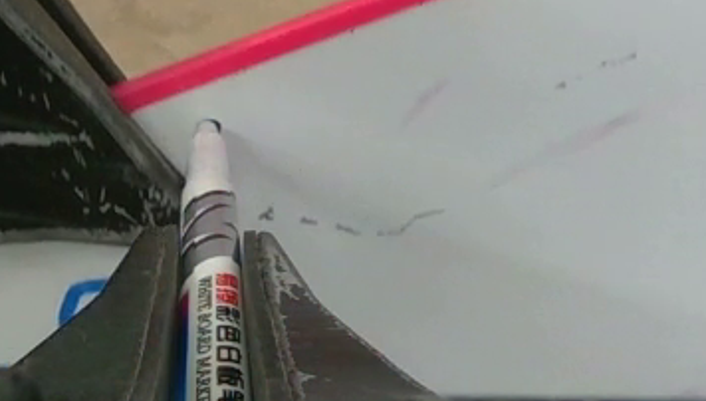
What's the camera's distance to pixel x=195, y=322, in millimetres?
about 100 millimetres

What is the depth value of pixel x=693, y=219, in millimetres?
about 214 millimetres

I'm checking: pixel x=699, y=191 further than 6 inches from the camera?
yep

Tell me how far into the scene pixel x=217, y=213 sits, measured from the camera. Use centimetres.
about 14.1 centimetres

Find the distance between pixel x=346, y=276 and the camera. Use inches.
about 7.8 inches

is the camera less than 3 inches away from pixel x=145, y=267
nope

